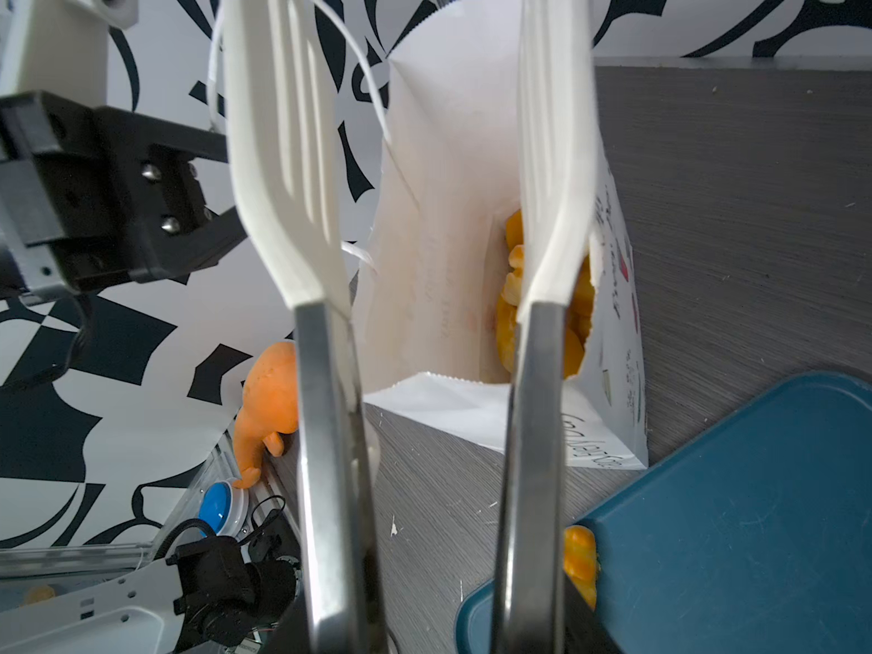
Robot, how far are your fingertips from the blue cutting board at pixel (796,520)? roughly 30.4 centimeters
